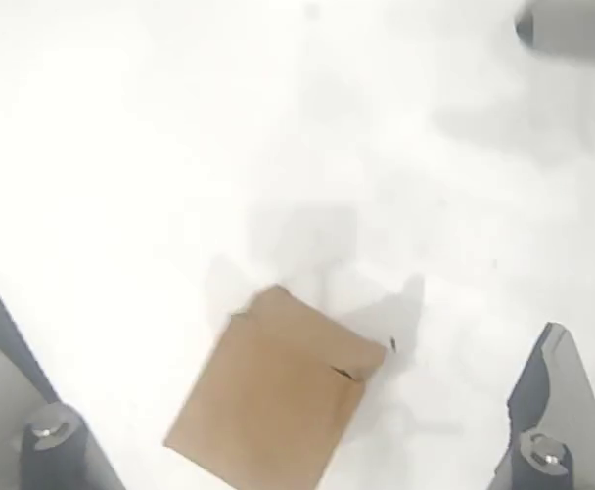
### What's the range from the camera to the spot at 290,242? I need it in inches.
11.8 inches

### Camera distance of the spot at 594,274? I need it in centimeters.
26.6 centimeters

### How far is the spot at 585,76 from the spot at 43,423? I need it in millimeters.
309 millimeters

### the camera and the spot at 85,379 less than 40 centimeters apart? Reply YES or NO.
YES

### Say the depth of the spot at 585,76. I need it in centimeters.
27.0 centimeters

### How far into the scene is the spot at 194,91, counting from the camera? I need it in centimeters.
31.4 centimeters

